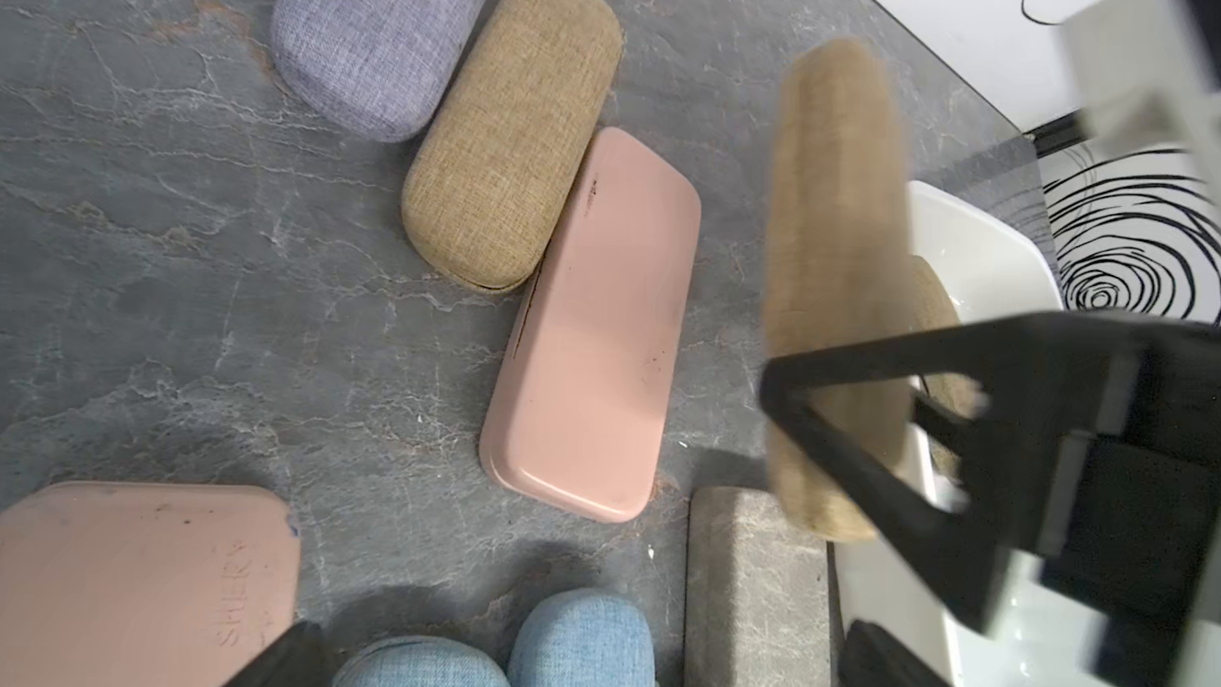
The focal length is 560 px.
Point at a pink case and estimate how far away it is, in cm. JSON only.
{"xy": [573, 425], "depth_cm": 21.7}
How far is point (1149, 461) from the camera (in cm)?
10.3
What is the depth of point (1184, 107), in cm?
12.1
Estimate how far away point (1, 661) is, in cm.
12.4
